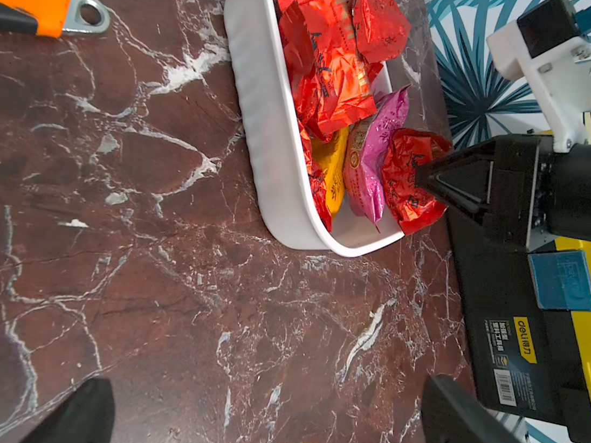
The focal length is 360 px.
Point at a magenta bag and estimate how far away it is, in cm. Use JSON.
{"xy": [373, 132], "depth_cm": 31.4}
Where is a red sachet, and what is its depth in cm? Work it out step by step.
Location: (416, 148)
Edge pixels: (410, 233), (418, 131)
Apparent size = √((418 - 410)² + (233 - 131)²) = 102 px
Physical size ≈ 8.2 cm
Depth = focal length · physical size / apparent size = 360 · 8.2 / 102 = 28.9 cm
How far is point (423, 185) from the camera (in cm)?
29.9
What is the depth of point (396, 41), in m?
0.300
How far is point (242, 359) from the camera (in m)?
0.260
